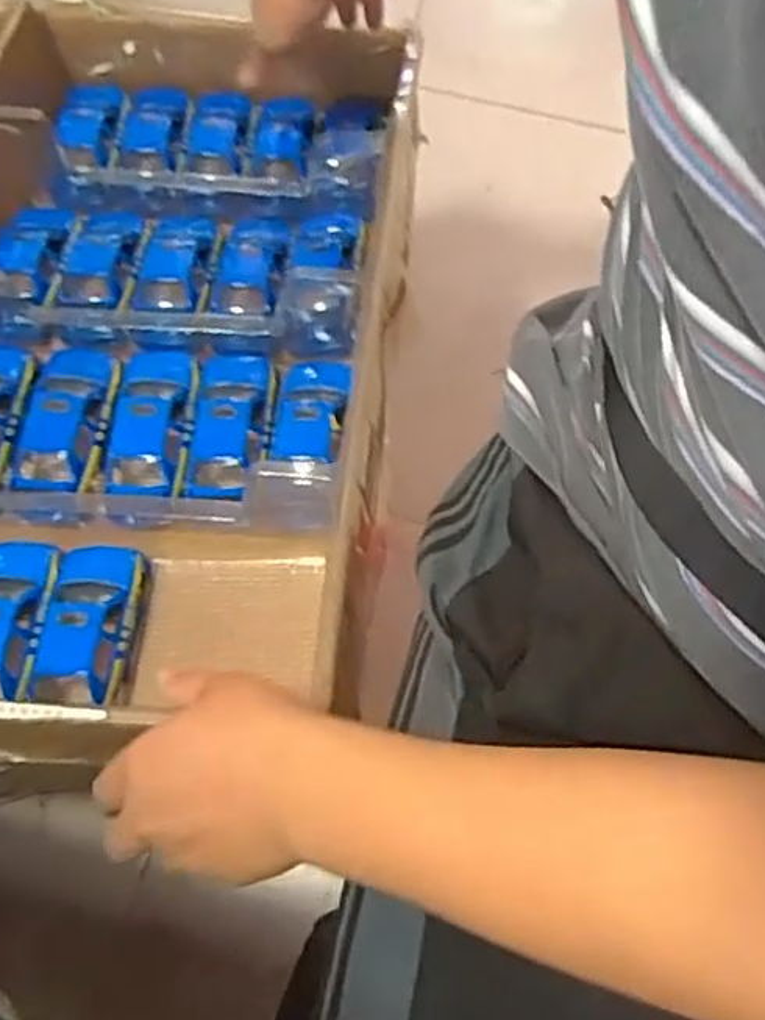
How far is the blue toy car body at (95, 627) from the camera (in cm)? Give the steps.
Opposite edges: (109, 546), (69, 707)
Real size ≈ 10.3 cm
Size in pixels = sqrt((109 - 69)^2 + (707 - 546)^2) = 166 px
Focal length ≈ 910 px
Depth = focal length * real size / size in pixels = 910 * 10.3 / 166 = 56.5 cm
